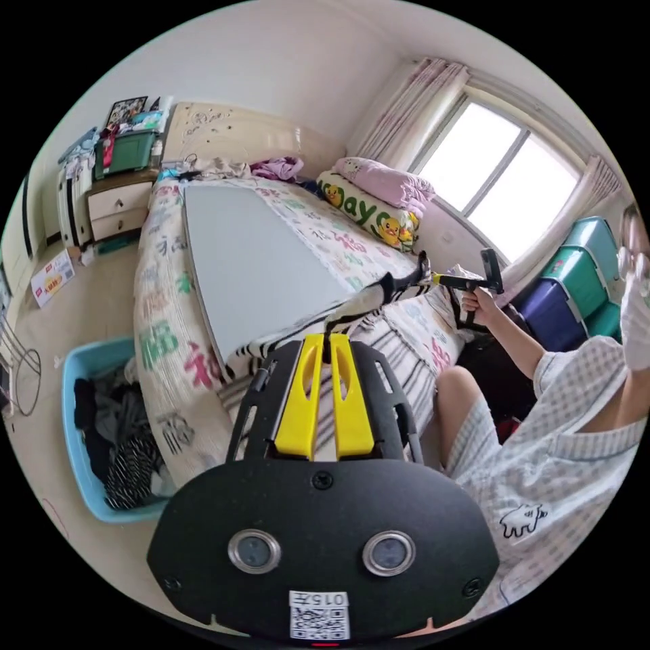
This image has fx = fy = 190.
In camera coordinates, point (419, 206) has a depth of 1.267m.
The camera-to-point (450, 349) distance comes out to 0.836m.
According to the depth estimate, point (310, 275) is 0.644m from the camera.
